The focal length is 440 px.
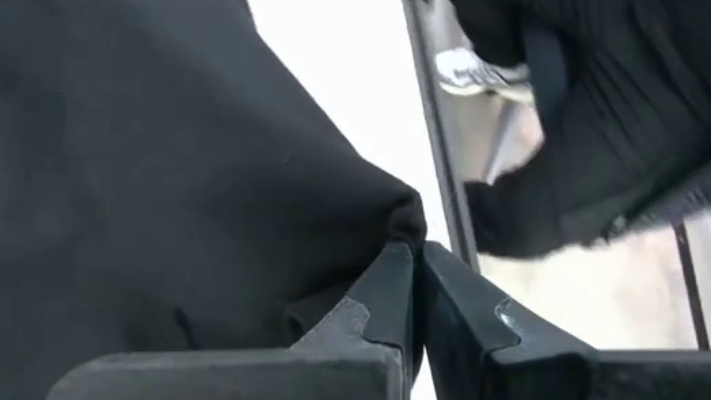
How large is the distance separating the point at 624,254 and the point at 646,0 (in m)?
1.057

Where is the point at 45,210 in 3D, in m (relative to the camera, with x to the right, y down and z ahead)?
(-0.122, 0.004, 0.178)

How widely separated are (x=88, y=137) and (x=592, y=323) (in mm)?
1468

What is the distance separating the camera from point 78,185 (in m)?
0.180

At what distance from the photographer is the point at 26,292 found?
174 millimetres

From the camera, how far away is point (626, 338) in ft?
4.549

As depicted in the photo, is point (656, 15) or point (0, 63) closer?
point (0, 63)

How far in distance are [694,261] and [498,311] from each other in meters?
2.016

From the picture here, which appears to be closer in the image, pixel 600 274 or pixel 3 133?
pixel 3 133

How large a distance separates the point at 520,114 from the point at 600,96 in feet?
1.649

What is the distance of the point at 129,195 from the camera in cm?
17.8

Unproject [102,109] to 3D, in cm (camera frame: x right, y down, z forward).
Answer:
(-10.3, -3.7, 18.2)

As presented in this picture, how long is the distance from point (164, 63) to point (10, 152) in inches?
2.77

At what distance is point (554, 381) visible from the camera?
40mm

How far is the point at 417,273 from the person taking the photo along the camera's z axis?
9.1cm

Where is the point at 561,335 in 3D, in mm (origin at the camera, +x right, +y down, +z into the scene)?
(29, 19, 61)

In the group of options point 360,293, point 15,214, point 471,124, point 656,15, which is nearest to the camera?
point 360,293

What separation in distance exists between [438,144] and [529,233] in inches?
18.94

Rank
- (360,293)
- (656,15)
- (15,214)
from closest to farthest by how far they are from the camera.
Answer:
(360,293) → (15,214) → (656,15)

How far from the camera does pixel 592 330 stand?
1317 mm

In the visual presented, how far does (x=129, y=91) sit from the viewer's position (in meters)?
0.181

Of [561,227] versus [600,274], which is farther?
[600,274]

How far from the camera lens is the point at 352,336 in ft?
0.204
